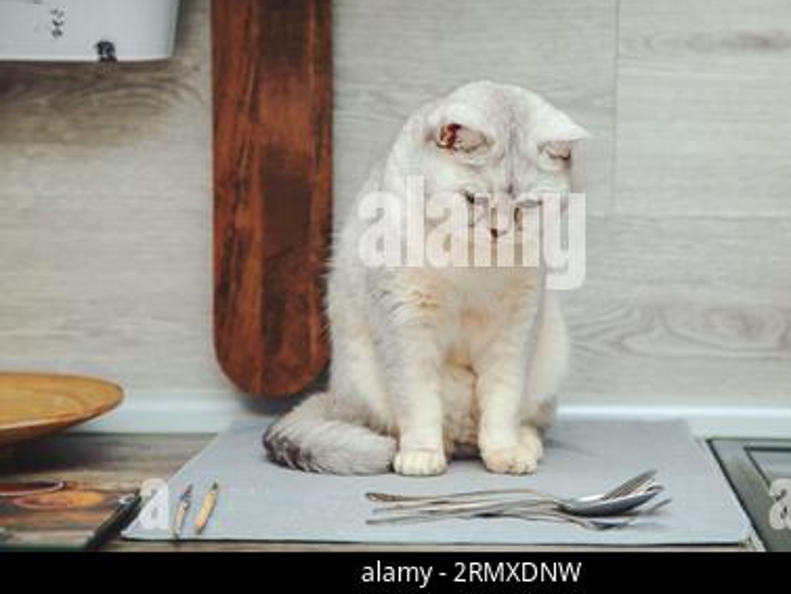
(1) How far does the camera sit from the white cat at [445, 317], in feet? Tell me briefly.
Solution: It's roughly 4.4 ft from the lens.
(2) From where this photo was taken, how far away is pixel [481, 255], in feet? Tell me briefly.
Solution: Estimated at 4.3 ft.
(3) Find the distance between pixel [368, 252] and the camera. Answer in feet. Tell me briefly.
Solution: 4.5 ft.
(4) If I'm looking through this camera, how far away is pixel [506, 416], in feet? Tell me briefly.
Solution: I'd estimate 4.5 ft.
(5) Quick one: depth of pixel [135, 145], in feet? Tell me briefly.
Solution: 4.9 ft, roughly.
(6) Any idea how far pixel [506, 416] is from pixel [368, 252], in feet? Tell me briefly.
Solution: ~0.5 ft
